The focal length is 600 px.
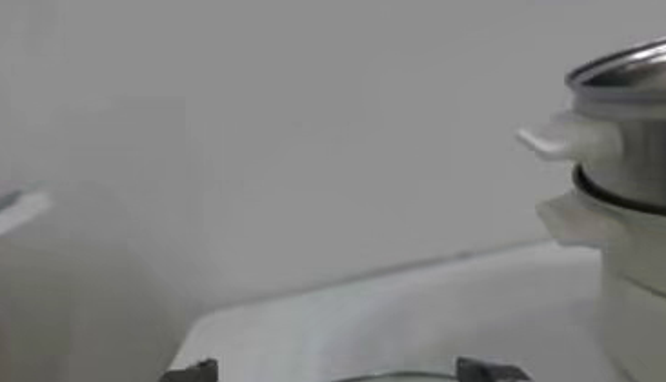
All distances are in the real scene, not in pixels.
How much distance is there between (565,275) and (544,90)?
214 millimetres

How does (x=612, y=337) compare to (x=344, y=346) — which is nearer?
(x=612, y=337)

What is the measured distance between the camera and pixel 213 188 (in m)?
0.747

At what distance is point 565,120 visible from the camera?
1.337ft

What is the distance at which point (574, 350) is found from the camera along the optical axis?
49.5 centimetres

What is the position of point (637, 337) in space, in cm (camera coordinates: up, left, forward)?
(-9.7, -20.2, 40.1)

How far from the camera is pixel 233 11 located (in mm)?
702

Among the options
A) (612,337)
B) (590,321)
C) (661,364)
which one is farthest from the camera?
(590,321)

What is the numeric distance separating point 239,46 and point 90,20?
18.2 centimetres

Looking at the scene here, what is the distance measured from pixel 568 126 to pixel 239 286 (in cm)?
49.6

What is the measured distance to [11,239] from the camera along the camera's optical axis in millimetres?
774

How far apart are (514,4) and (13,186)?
25.52 inches

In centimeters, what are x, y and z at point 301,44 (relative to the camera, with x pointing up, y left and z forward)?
(16.8, 3.8, 70.6)

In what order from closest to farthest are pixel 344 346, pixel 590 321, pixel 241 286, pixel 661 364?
pixel 661 364 < pixel 590 321 < pixel 344 346 < pixel 241 286

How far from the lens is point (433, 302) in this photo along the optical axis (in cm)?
64.1

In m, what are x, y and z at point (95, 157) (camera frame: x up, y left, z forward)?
(0.042, 0.300, 0.746)

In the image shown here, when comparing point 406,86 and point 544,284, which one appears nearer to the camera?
point 544,284

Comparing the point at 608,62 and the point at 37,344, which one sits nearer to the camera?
the point at 608,62

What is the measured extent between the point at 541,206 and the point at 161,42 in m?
0.478

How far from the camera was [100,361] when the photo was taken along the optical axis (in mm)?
805

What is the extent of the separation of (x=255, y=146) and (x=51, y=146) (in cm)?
26.2

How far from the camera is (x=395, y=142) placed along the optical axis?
2.378 feet

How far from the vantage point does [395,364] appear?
53.6cm
